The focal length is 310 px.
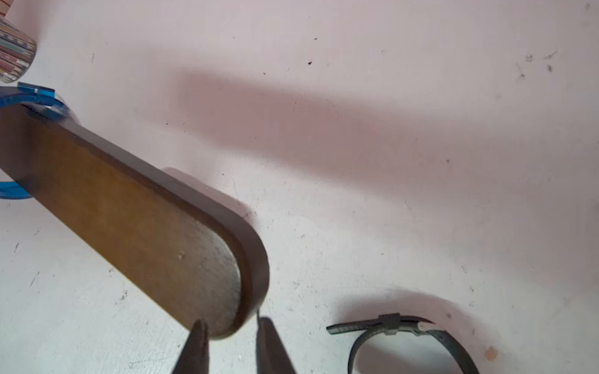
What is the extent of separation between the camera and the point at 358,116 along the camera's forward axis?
0.289m

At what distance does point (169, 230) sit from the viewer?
0.120m

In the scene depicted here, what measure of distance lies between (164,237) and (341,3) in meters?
0.304

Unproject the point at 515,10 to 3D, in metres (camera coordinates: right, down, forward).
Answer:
(0.174, -0.139, 0.289)

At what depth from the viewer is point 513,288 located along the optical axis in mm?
239

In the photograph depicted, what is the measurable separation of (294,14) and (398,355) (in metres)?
0.309

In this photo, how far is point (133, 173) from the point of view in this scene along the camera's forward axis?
12.5 centimetres

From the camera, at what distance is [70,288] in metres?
0.295

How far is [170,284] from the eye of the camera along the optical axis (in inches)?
4.84

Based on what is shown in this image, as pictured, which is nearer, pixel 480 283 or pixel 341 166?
pixel 480 283

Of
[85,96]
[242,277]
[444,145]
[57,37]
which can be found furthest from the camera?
[57,37]

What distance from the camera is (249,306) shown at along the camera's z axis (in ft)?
0.383

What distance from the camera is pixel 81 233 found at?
0.452 feet

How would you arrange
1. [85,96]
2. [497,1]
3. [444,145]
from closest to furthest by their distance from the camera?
[444,145] < [497,1] < [85,96]

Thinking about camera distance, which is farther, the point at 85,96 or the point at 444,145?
the point at 85,96

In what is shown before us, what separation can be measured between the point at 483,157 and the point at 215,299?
0.755ft

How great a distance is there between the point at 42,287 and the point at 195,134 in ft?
0.781

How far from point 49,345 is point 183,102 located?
280 millimetres

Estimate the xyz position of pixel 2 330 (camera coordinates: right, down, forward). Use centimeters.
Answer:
(-33.7, 15.5, 29.8)

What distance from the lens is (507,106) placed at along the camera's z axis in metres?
0.270

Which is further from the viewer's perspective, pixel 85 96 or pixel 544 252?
pixel 85 96

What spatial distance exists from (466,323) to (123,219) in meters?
0.226

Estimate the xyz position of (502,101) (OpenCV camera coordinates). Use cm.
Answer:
(15.2, -6.4, 27.2)
